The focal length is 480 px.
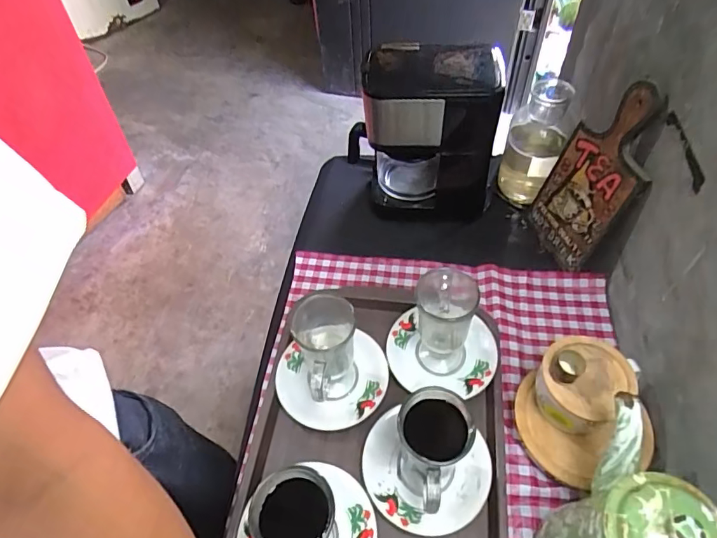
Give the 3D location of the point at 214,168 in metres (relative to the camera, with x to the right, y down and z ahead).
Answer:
(-0.538, -0.378, 1.802)

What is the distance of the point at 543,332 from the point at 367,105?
401mm

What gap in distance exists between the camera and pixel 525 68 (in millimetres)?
1979

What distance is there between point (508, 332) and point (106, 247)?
4.663 feet

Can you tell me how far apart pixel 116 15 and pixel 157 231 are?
1072 millimetres

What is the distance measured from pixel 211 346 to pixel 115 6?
156.0 cm

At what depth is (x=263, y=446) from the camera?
60.8 centimetres

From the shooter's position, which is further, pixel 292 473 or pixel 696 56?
pixel 696 56

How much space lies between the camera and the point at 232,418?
131.9cm

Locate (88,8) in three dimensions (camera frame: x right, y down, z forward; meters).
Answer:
(-1.119, -1.081, 1.988)

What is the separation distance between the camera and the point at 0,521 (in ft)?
0.786

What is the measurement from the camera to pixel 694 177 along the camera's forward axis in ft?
1.703

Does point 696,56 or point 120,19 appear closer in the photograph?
point 696,56

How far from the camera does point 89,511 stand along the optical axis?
24.6 cm

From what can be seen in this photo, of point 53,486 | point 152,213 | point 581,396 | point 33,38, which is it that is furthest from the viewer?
point 152,213

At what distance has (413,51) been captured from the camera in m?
0.699

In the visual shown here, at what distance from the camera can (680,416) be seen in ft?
1.687

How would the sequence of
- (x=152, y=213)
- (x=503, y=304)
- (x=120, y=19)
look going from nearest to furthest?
(x=503, y=304) → (x=152, y=213) → (x=120, y=19)

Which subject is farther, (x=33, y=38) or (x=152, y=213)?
(x=152, y=213)

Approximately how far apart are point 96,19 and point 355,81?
1164 millimetres

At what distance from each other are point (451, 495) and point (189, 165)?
159.4cm

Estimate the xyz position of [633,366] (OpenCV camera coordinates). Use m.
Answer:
(0.317, 0.112, 0.554)

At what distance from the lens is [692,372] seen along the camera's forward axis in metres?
0.499
